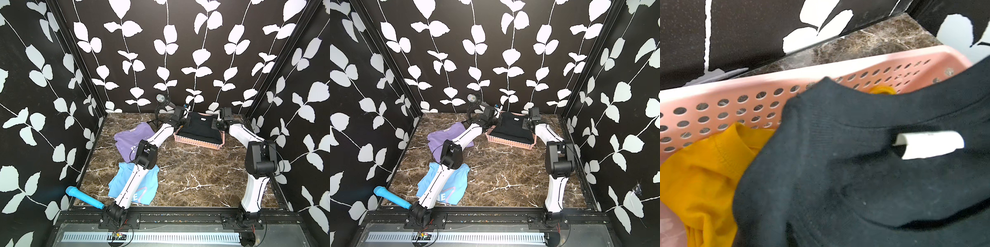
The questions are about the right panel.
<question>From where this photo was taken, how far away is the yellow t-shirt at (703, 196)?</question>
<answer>0.133 m</answer>
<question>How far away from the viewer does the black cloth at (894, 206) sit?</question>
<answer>0.129 m</answer>
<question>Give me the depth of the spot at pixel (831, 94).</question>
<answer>0.116 m</answer>
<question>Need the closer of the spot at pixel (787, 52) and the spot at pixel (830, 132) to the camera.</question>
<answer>the spot at pixel (830, 132)</answer>
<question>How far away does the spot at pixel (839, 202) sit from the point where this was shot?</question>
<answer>0.116 m</answer>
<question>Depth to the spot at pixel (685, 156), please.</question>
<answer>0.140 m</answer>
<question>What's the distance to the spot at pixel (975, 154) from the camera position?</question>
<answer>0.161 m</answer>
